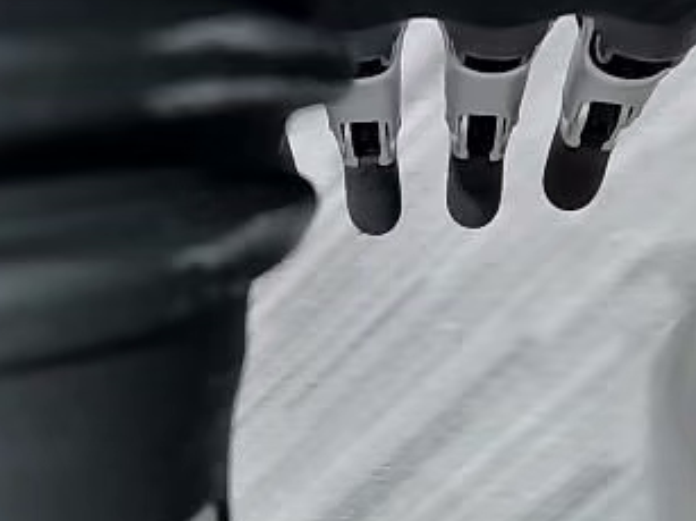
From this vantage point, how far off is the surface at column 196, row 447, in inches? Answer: ~2.5 in.
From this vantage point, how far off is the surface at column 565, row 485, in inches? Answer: ~22.7 in.
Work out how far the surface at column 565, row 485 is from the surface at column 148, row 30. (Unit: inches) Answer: ~23.7 in.
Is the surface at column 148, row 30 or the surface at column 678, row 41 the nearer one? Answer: The surface at column 148, row 30.
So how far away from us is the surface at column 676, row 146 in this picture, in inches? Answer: ~21.8 in.
